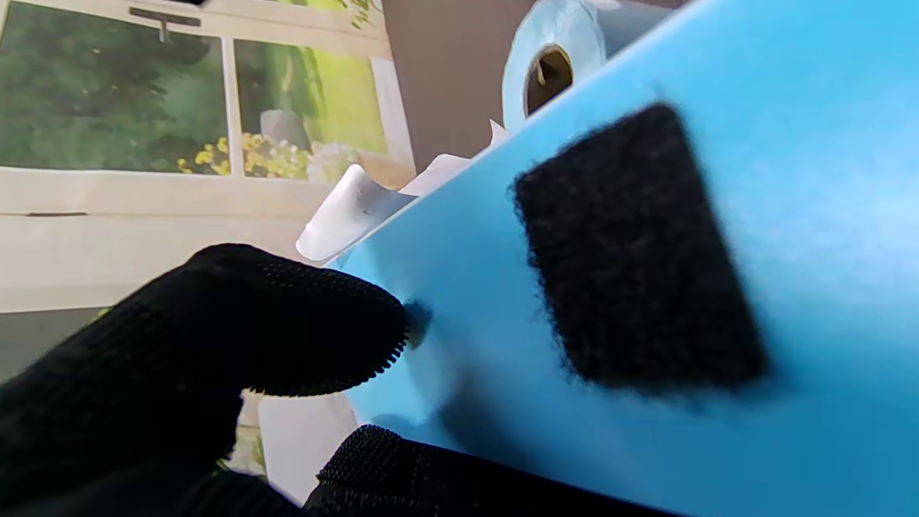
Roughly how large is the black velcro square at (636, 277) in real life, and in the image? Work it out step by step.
Physical span ≈ 3.3 cm
Edge pixels: (584, 136), (678, 392)
Span in the image = √((678 − 584)² + (392 − 136)²) = 273 px
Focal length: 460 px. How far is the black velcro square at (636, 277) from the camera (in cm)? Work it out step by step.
Depth = focal length × physical span ÷ span in the image = 460 × 3.3 ÷ 273 = 5.6 cm
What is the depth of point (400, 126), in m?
0.618
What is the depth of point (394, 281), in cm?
10.1
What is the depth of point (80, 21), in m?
0.484
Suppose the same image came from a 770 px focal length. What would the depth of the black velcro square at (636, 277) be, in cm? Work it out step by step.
Depth = focal length × physical span ÷ span in the image = 770 × 3.3 ÷ 273 = 9.3 cm
